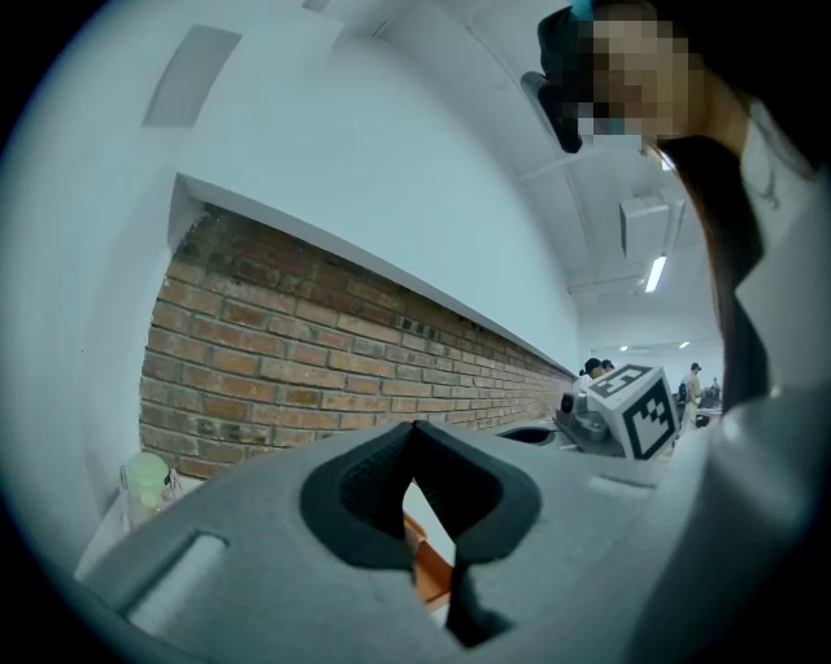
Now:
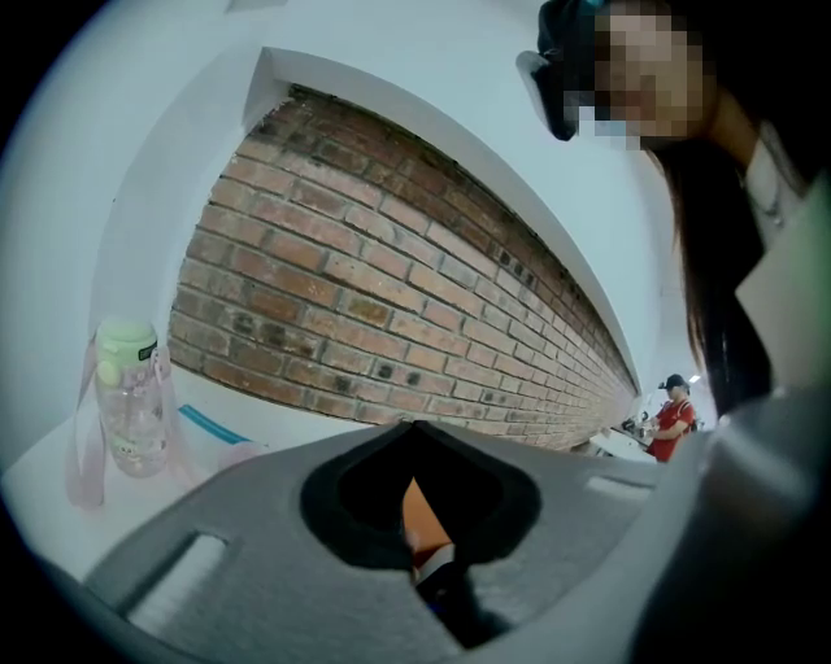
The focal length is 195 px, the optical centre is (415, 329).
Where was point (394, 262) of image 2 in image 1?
[314, 354]
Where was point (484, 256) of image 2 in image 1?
[388, 328]
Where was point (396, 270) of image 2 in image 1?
[317, 360]
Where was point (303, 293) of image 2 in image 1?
[247, 395]
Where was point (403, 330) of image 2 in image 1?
[332, 405]
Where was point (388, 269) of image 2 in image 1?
[311, 361]
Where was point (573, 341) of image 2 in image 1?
[486, 366]
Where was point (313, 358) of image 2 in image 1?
[267, 444]
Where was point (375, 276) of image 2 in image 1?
[302, 370]
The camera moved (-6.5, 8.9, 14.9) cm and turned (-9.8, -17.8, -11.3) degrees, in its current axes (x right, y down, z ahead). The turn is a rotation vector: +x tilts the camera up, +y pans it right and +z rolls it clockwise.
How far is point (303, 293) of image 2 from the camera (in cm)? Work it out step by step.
Match in image 1: (247, 395)
Lens distortion: too large to triangulate
Depth ≈ 36.2 cm
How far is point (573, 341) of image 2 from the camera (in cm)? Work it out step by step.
Match in image 1: (486, 366)
Lens distortion: too large to triangulate
Depth ≈ 79.4 cm
